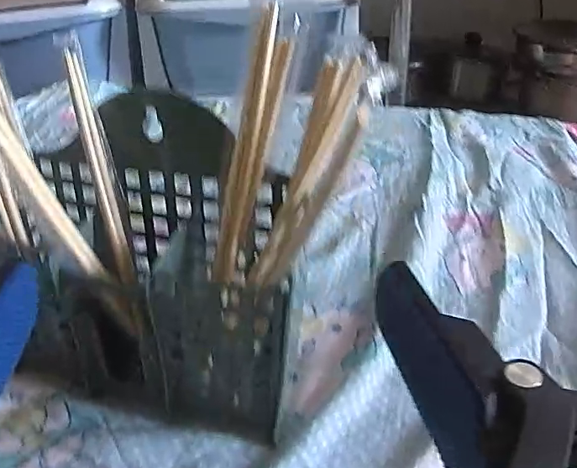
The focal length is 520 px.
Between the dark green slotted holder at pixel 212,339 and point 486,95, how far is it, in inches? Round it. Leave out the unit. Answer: 38
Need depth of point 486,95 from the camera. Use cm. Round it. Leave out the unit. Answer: 101
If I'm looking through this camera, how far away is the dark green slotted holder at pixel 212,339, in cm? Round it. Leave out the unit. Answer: 23
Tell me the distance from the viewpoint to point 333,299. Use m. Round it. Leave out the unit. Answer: 0.36
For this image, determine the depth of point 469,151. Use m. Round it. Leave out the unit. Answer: 0.53
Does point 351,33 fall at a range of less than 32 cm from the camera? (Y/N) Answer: N.
